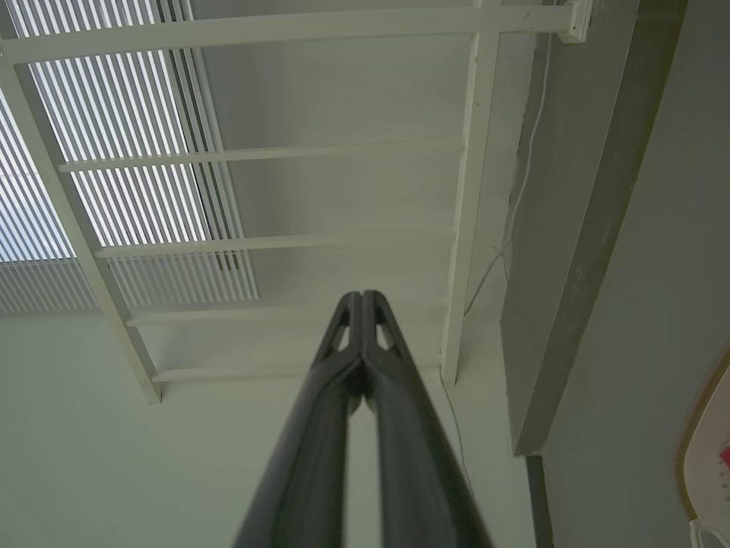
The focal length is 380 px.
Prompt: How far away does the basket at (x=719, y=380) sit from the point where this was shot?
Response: The basket at (x=719, y=380) sits 13.8 in from the camera.

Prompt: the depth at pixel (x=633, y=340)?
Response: The z-distance from the camera to pixel (x=633, y=340) is 25.2 in.

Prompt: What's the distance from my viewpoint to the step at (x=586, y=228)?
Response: In this image, the depth of the step at (x=586, y=228) is roughly 25.8 in.

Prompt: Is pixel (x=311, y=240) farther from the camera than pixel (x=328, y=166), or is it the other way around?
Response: As for pixel (x=311, y=240) and pixel (x=328, y=166), the farther away is pixel (x=328, y=166).

